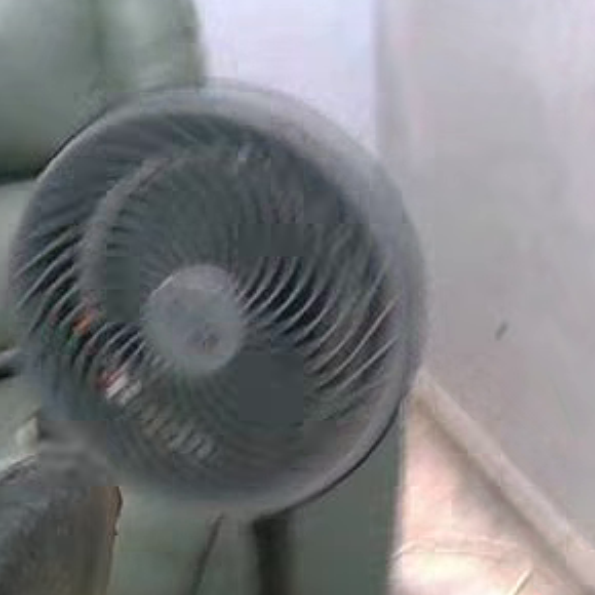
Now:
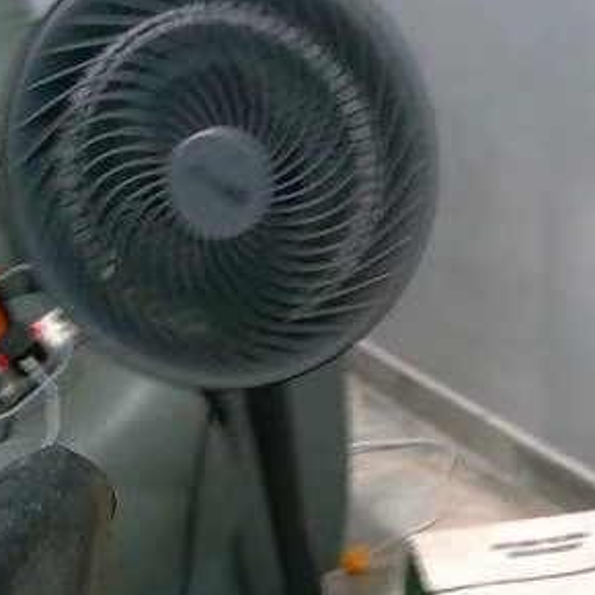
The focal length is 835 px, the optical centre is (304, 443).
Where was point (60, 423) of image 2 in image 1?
hidden
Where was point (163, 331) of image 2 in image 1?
[132, 443]
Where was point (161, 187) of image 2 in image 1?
[148, 314]
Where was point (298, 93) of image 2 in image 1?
[289, 246]
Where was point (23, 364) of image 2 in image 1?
hidden
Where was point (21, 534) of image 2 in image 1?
on the gripper
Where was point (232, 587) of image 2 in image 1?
out of view
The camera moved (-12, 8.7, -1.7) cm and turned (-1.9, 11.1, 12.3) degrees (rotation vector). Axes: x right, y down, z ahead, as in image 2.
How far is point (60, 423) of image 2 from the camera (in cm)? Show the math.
Match in image 1: hidden, so can't triangulate
Depth ≈ 79.1 cm
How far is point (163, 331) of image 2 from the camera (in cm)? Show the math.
Match in image 1: (132, 443)
Lens distortion: small
Corrected for the turn = (132, 443) rotated by (1.9, -11.1, -12.3) degrees = (-43, 472)
Shift in x = -43 − 163 = -206 px
Pixels from centre = -43 − 304 = -347 px
Depth = (focal length × move right − pixels from centre × move ahead) / shift = (835 × (-12) − (-347) × (-1.7)) / (-206) = (-10020 − 589.9) / (-206) = -10609.9 / (-206) = 51.5 cm
